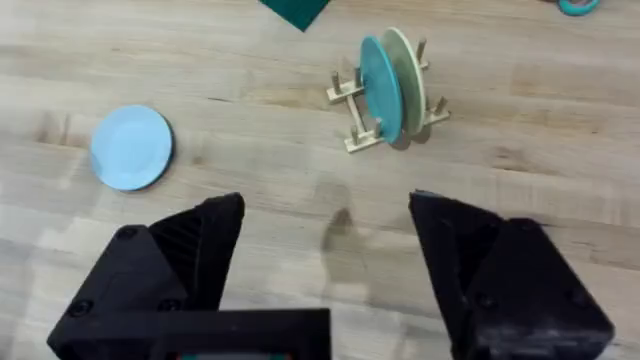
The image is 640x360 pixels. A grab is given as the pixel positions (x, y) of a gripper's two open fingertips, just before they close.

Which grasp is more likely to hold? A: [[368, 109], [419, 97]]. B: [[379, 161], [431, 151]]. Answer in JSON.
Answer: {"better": "A", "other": "misses"}

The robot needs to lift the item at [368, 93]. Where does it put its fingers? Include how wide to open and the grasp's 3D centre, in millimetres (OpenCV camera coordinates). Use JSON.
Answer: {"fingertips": [[366, 115], [413, 69]], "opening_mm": 65, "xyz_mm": [65, -82, 363]}

